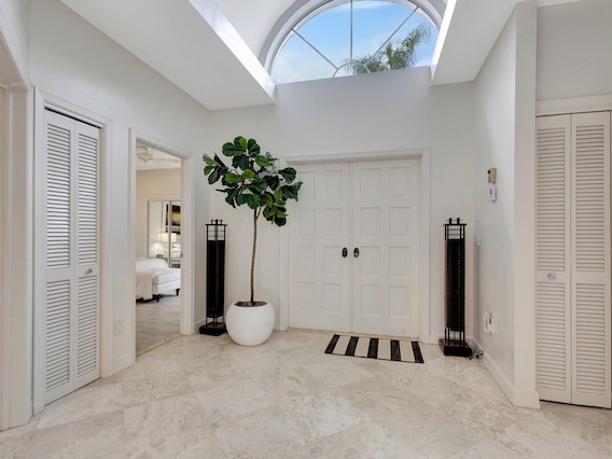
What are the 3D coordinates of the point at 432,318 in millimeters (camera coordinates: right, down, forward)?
(1338, 941, 3552)

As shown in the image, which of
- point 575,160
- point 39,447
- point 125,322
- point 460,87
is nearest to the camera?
point 39,447

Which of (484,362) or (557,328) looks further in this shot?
(484,362)

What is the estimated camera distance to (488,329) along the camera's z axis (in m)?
2.88

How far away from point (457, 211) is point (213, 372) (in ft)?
9.25

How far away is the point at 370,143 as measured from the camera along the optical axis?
373cm

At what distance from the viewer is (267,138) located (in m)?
4.04

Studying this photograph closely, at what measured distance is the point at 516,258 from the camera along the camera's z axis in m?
2.38

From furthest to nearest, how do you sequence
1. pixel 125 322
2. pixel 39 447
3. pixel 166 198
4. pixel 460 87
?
pixel 166 198 → pixel 460 87 → pixel 125 322 → pixel 39 447

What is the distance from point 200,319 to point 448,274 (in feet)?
9.32

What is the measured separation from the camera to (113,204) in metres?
2.78

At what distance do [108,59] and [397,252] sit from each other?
330 cm

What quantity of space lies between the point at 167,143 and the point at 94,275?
4.97 feet

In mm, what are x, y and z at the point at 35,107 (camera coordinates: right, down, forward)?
(-1753, -791, 2128)

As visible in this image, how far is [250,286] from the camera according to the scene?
152 inches

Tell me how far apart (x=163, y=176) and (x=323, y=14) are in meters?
5.17

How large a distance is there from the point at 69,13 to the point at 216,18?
3.40 ft

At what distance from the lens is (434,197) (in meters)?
3.55

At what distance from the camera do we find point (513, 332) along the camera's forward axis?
240 centimetres

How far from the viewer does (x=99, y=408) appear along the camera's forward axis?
87.8 inches

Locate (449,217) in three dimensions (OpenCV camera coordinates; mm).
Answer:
(1498, -129, 3502)

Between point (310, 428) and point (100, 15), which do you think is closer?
point (310, 428)
